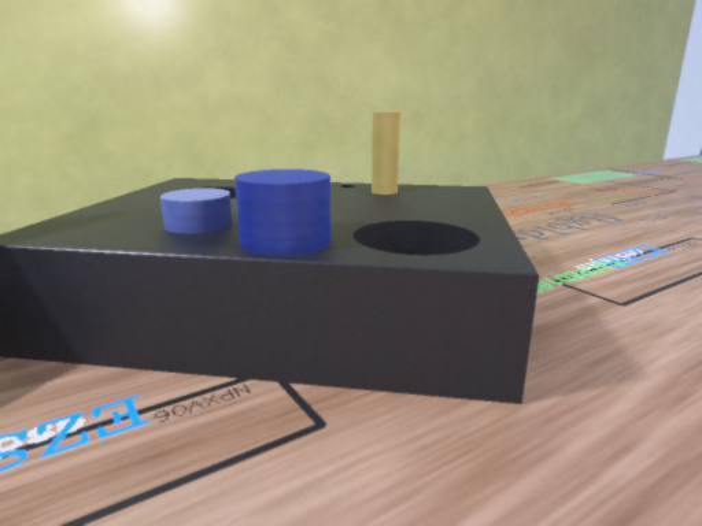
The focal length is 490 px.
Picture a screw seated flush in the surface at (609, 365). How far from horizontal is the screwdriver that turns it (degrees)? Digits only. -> 90
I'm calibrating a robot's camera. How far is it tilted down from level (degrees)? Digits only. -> 19
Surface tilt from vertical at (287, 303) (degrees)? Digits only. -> 0
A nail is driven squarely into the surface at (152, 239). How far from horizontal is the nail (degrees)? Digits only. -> 90
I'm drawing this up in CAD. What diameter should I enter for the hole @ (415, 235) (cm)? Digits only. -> 5.3
